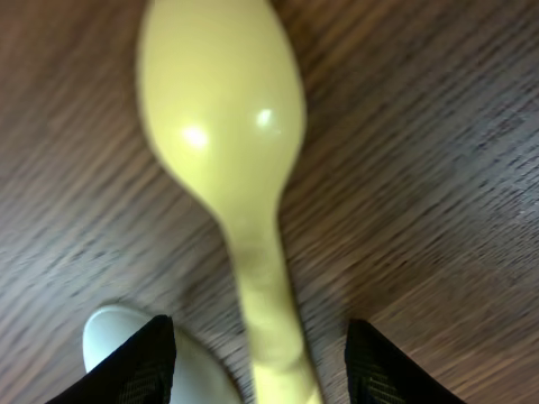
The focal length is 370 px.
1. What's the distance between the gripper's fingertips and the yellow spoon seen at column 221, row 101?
6 cm
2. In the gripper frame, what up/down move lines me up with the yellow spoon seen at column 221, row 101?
up 6 cm
